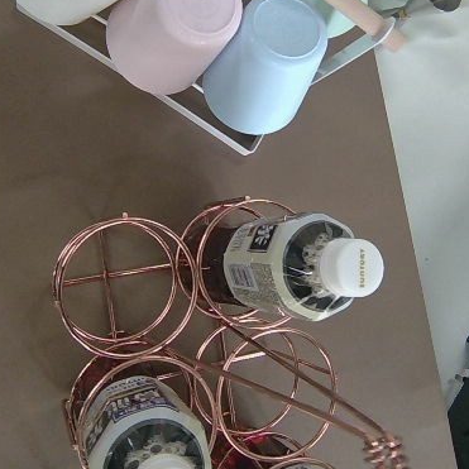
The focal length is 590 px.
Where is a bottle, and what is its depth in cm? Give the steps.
Pixel: (302, 267)
Edge pixels: (283, 311), (303, 214)
Apparent span = √((303 − 283)² + (311 − 214)²) = 99 px
Real span ≈ 5.6 cm
Depth = focal length × real span / apparent span = 590 × 5.6 / 99 = 33.4 cm
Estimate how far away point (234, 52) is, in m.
0.370
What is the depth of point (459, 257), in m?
0.706
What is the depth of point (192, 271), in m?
0.378
